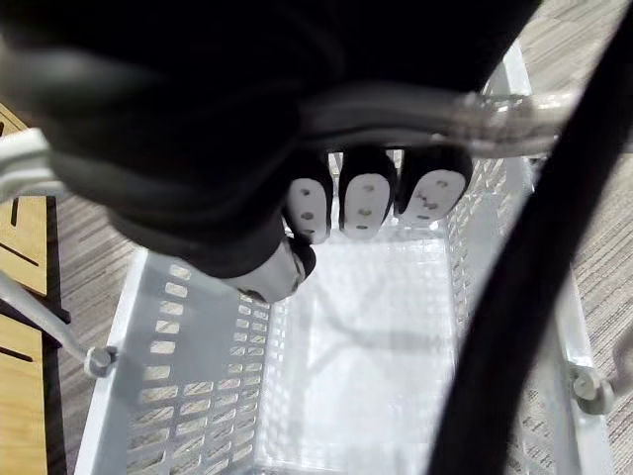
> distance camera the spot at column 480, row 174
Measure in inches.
8.3 inches
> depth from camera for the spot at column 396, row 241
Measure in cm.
36.2 centimeters
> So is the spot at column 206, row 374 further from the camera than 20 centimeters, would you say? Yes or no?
Yes
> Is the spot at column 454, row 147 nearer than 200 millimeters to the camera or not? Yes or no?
Yes
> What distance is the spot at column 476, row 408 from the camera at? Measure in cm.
9.1 centimeters
